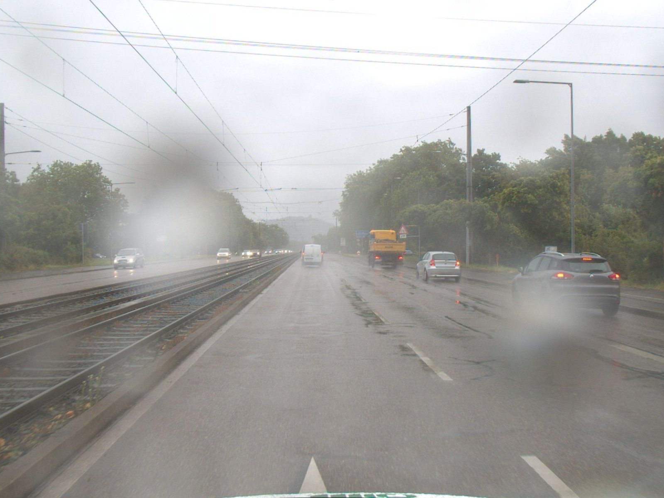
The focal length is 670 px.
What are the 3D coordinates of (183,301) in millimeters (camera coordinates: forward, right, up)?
(21226, -4719, -1590)

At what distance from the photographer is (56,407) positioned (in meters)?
6.98

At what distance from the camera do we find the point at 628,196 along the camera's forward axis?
23.0 metres

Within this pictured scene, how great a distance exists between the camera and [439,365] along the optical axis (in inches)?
356

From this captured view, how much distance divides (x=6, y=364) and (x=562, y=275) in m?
11.6

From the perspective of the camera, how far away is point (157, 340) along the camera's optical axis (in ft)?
38.8

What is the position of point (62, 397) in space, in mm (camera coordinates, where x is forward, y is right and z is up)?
(7535, -3037, -1592)

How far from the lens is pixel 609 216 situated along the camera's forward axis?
122 ft

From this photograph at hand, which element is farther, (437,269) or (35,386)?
(437,269)

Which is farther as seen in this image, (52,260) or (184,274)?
(52,260)

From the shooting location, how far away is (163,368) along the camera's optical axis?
7954mm

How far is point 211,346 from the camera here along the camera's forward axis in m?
10.4

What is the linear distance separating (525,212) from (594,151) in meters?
36.9

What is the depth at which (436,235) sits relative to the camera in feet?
205

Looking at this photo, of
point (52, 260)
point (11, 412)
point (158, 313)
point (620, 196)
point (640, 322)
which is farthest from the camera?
point (52, 260)

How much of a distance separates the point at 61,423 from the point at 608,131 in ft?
230

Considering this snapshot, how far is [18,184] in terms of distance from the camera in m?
50.4

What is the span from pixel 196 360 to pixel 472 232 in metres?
42.8

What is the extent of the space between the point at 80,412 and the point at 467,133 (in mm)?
46565

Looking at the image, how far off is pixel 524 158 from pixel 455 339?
36.7m

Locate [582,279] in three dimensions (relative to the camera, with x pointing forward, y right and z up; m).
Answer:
(15.05, 5.62, -0.66)

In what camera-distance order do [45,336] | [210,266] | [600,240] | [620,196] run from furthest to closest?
1. [210,266]
2. [600,240]
3. [620,196]
4. [45,336]

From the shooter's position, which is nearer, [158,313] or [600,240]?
[158,313]
